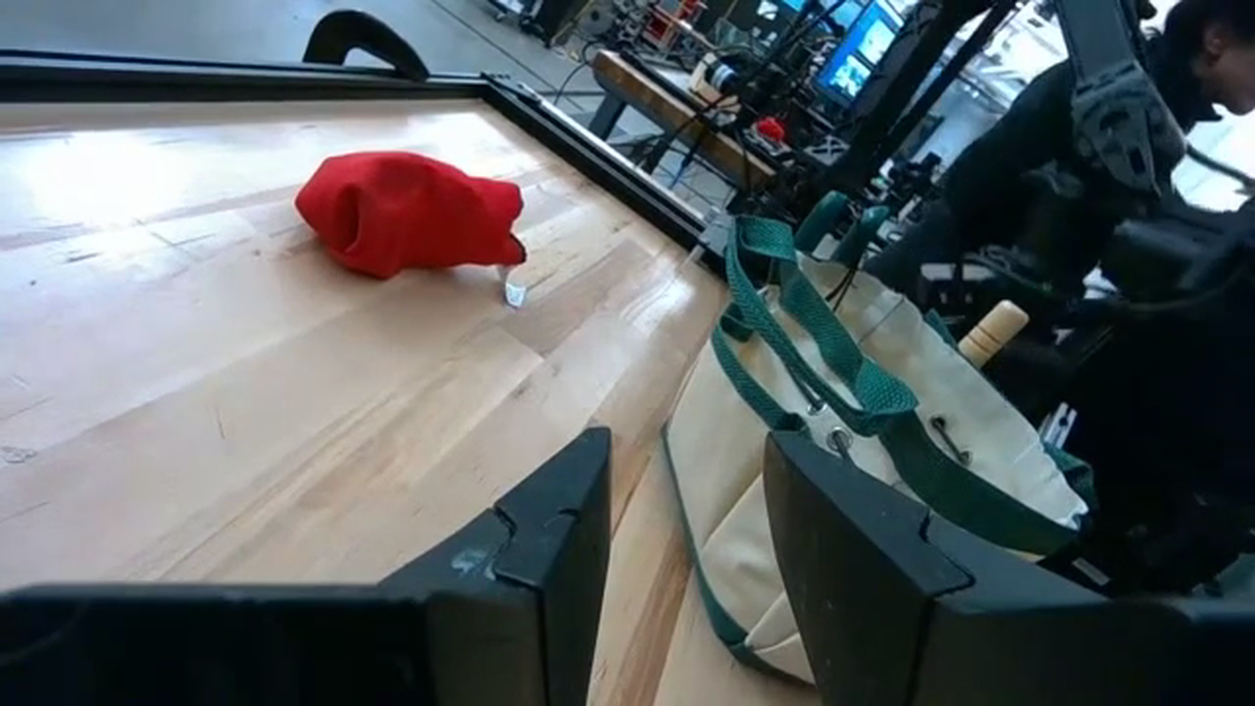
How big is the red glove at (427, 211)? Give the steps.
True size ≈ 12.5 cm
Opposite edges: (307, 220), (520, 205)
Size in the image = sqrt((520 - 307)^2 + (220 - 205)^2) = 214 px
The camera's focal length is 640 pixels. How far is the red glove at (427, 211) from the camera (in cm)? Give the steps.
Depth = focal length * true size / size in the image = 640 * 12.5 / 214 = 37.4 cm
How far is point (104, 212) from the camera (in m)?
0.290
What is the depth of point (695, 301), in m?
0.623
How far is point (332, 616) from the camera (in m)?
0.035
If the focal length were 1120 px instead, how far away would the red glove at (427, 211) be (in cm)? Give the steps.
Depth = focal length * true size / size in the image = 1120 * 12.5 / 214 = 65.4 cm
